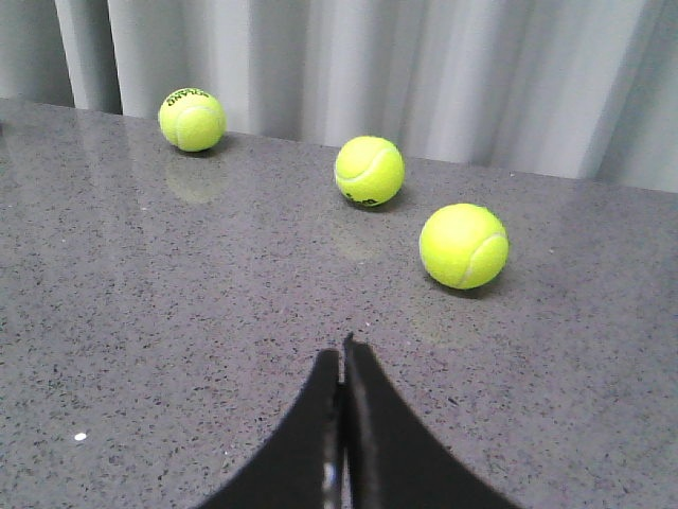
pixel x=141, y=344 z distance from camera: 33.9 centimeters
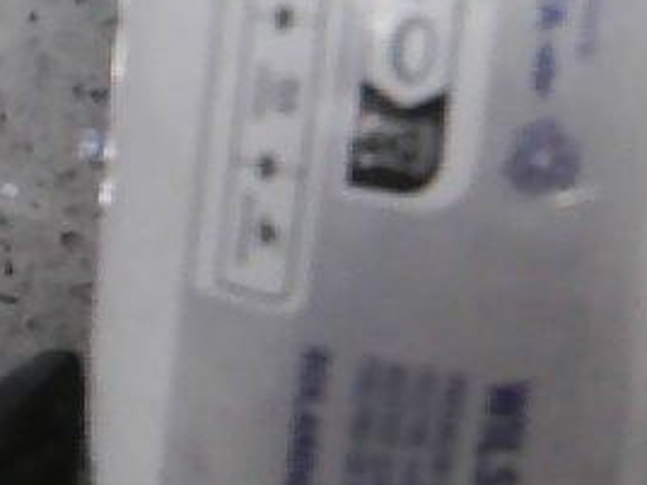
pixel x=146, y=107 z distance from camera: 8.4 centimeters
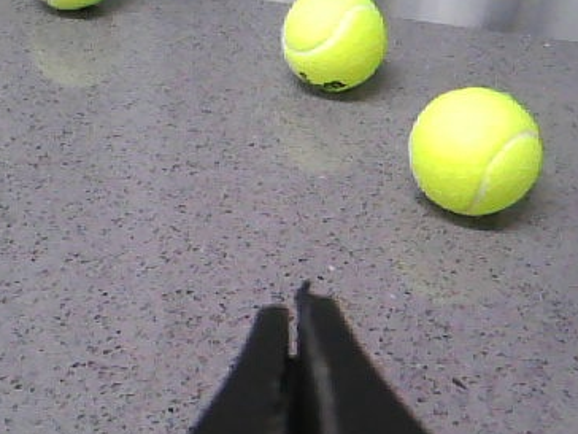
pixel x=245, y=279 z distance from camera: 36.6 centimeters
